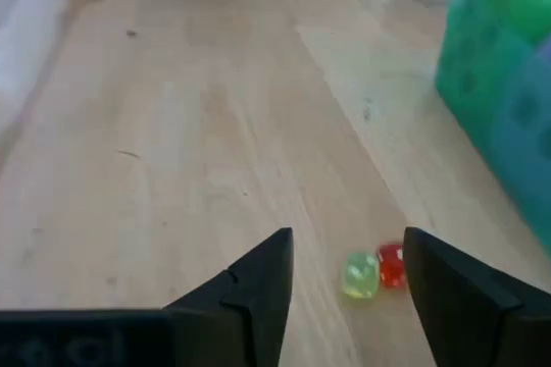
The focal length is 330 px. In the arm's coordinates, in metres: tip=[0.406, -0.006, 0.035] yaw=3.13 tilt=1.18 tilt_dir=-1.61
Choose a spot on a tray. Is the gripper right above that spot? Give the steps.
Tray: at (478, 93)
Going straight down, the gripper lands at: (335, 298)
Error right in the picture ≈ 0.092 m
Error up in the picture ≈ 0.125 m
Picture right, in the arm's axes = (cos(yaw), sin(yaw)) = (cos(3.13), sin(3.13)) = (-1.000, 0.012)
Picture up, in the arm's axes = (-sin(yaw), cos(yaw)) = (-0.012, -1.000)
Move = error right × picture right + error up × picture up = 0.092 × (-1.000, 0.012) + 0.125 × (-0.012, -1.000) = (-0.093, -0.124) m
Target = tip + move = (0.406, -0.006) + (-0.093, -0.124) = (0.313, -0.130) m
Distance to move = √((-0.093)² + (-0.124)²) = 0.155 m
Lined up (within 0.02 m)? 0.155 ≥ 0.02, so no
